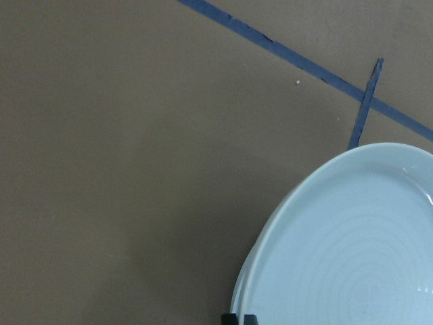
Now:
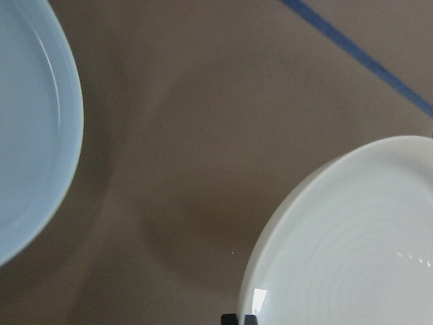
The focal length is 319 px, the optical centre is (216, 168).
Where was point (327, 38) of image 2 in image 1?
out of view
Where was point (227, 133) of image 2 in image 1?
out of view
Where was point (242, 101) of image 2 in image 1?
out of view
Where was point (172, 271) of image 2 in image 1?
out of view
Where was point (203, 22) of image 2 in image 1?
out of view
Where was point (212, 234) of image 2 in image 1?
out of view
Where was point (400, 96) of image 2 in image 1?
out of view
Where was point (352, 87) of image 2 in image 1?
out of view
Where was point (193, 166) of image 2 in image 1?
out of view
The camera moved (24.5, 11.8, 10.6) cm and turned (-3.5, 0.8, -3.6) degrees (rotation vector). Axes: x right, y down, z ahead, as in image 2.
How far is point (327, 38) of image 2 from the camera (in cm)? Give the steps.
Match in image 1: out of view, so can't triangulate
Depth by eye ≈ 26.1 cm
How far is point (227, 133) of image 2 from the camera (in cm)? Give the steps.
Match in image 1: out of view, so can't triangulate
Depth by eye ≈ 23.7 cm
